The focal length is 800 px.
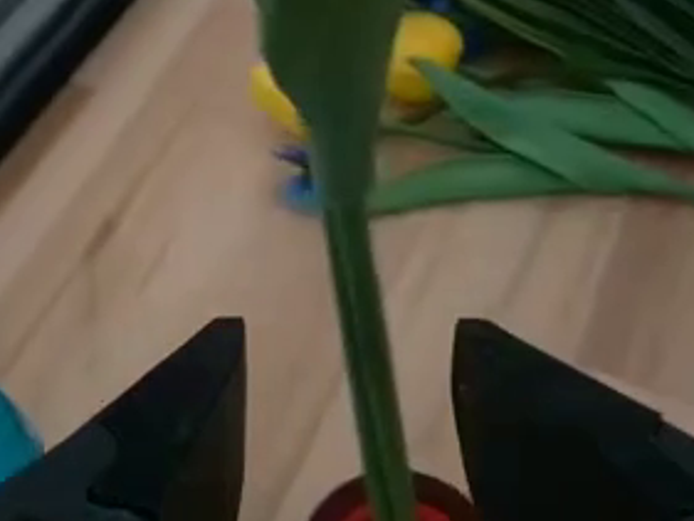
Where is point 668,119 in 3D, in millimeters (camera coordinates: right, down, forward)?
(120, -53, 306)

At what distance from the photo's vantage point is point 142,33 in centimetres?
37.5

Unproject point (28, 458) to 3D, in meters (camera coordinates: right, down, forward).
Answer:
(-0.082, 0.050, 0.201)

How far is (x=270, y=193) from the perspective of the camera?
321 millimetres

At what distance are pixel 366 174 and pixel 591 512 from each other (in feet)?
0.151

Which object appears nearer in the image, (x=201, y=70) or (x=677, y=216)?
(x=677, y=216)

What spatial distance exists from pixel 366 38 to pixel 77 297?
9.50 inches

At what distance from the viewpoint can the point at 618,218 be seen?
0.995ft

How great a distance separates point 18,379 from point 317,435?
0.114 m

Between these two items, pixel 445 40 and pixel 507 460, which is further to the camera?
pixel 445 40

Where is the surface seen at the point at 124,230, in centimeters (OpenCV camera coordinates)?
(-9.0, -1.2, 31.8)

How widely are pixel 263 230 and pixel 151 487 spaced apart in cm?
25.3

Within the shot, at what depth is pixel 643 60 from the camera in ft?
1.024

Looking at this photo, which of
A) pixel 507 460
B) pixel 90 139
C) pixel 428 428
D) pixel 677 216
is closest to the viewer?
pixel 507 460

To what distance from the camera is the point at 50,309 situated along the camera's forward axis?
0.303 metres

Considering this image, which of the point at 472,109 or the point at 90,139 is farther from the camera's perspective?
the point at 90,139

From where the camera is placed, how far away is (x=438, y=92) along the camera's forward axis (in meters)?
0.316

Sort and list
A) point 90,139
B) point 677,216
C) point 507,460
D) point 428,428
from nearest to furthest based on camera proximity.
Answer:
point 507,460 < point 428,428 < point 677,216 < point 90,139

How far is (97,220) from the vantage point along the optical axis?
0.322 metres

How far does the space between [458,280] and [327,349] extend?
0.054 m

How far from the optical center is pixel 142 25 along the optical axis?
37.8 cm

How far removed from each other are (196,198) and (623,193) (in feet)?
0.545

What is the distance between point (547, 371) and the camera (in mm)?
90
